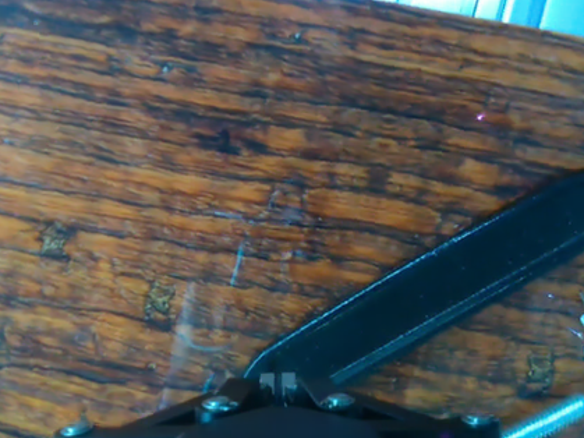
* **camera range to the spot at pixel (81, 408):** 41 cm.
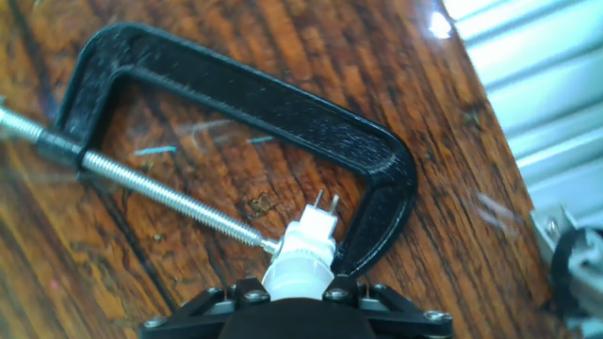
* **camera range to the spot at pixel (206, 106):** 35 cm.
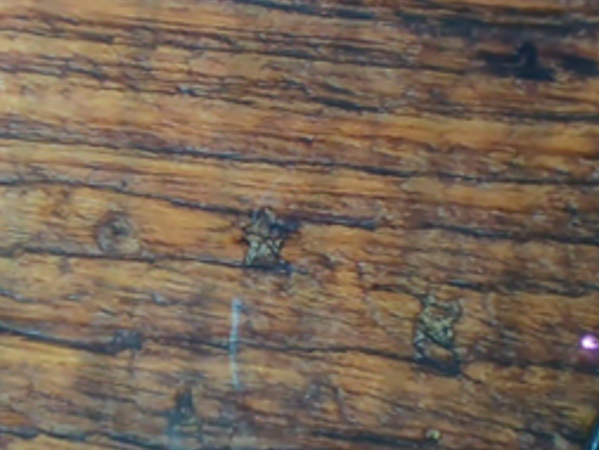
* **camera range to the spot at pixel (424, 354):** 43 cm.
